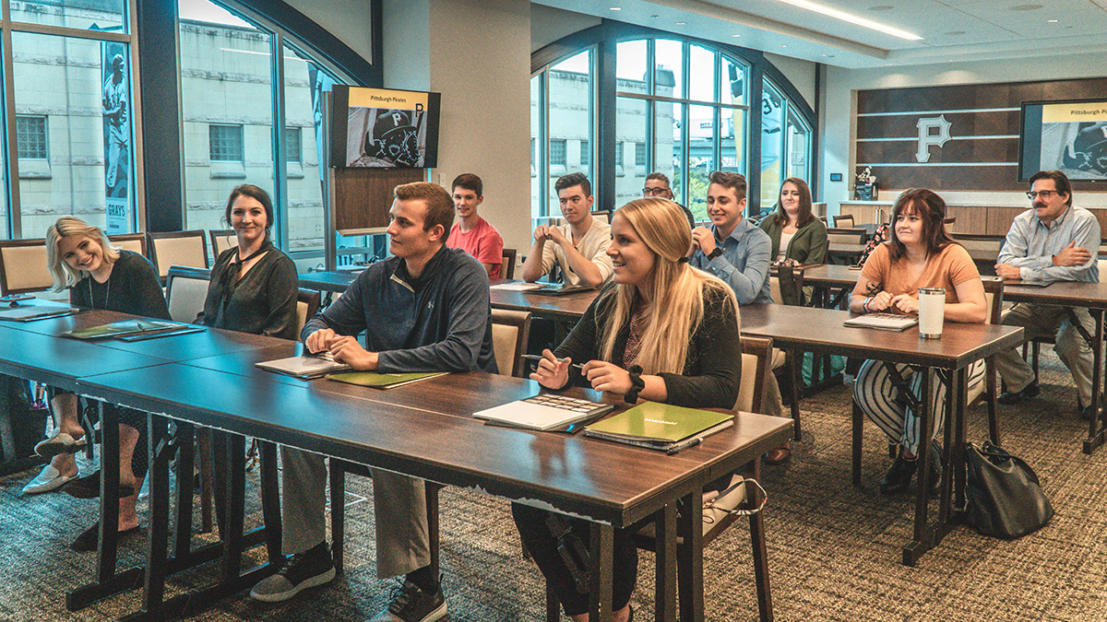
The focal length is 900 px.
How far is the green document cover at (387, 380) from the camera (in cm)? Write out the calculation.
Opposite edges: (328, 374), (439, 376)
Real size ≈ 30.8 cm
Size in pixels = √((439 − 328)² + (376 − 374)²) = 111 px
Depth = focal length × real size / size in pixels = 900 × 30.8 / 111 = 249.7 cm
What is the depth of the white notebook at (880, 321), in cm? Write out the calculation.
Opposite edges: (850, 318), (917, 324)
Real size ≈ 25.5 cm
Size in pixels = √((917 − 850)² + (324 − 318)²) = 67 px
Depth = focal length × real size / size in pixels = 900 × 25.5 / 67 = 342.5 cm
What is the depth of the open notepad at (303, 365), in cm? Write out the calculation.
Opposite edges: (256, 367), (351, 367)
Real size ≈ 27.4 cm
Size in pixels = 351 − 256 = 95 px
Depth = focal length × real size / size in pixels = 900 × 27.4 / 95 = 259.6 cm
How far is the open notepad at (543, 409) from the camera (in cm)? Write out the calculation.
Opposite edges: (473, 416), (613, 406)
Real size ≈ 32.4 cm
Size in pixels = √((613 − 473)² + (416 − 406)²) = 140 px
Depth = focal length × real size / size in pixels = 900 × 32.4 / 140 = 208.3 cm
